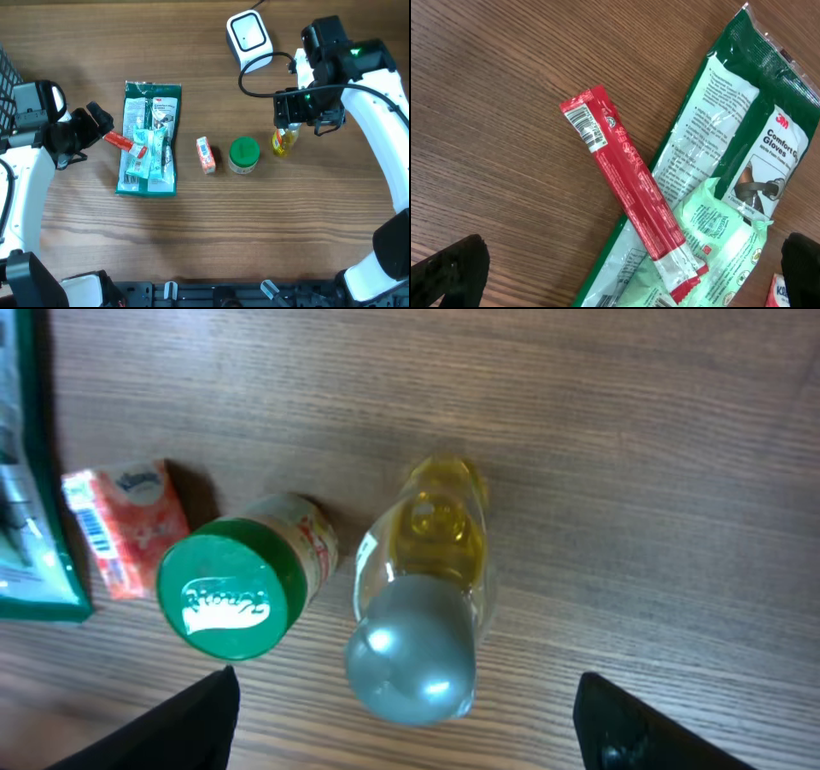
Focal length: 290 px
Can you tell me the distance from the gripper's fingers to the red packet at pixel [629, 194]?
9.4 cm.
